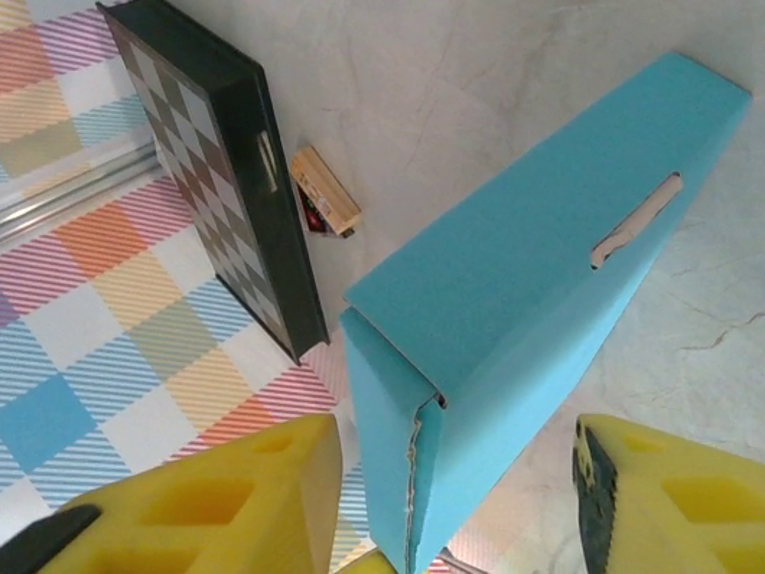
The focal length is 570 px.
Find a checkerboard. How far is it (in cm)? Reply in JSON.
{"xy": [208, 170], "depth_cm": 47.5}
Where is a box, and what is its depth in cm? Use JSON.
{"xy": [526, 300], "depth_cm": 10.9}
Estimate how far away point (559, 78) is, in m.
0.210
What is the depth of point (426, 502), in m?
0.133
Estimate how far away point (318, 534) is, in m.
0.077
